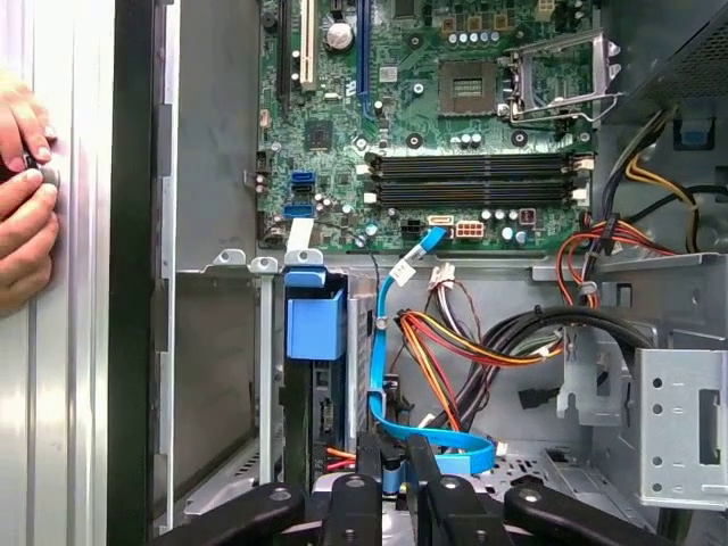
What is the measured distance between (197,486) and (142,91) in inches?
7.70

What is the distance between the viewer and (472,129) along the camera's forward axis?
1.067ft

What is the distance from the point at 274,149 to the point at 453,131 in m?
0.134

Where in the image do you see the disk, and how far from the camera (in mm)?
[314,375], 200 mm

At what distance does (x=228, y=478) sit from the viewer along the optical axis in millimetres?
242

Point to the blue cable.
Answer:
(379,355)

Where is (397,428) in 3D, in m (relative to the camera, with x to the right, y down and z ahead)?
(0.018, 0.079, 0.236)

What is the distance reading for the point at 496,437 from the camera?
334 mm

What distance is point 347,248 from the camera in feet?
1.108

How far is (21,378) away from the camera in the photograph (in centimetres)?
39.4

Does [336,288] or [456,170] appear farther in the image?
[456,170]

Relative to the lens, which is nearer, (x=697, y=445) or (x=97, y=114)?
(x=697, y=445)

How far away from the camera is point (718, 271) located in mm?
177

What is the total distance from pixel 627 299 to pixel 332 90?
26.2 centimetres

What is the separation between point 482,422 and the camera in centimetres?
33.5

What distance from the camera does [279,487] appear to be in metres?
0.107

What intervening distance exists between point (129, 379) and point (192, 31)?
20.2 cm

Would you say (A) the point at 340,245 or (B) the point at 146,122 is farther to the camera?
(A) the point at 340,245

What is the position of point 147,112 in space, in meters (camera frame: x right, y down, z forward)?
(-0.092, -0.071, 0.190)
